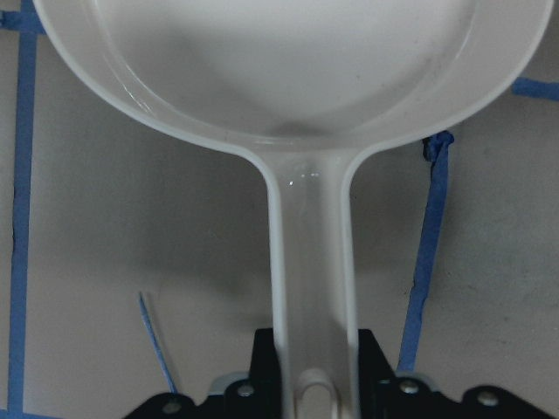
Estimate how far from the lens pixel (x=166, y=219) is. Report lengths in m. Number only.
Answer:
0.235
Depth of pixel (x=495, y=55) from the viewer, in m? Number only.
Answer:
0.188
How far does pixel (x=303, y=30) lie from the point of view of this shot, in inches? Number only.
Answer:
8.4
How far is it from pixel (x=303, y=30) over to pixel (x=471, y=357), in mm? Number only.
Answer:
211
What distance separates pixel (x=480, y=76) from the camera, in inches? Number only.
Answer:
7.4
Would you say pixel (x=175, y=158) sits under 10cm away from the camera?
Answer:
No
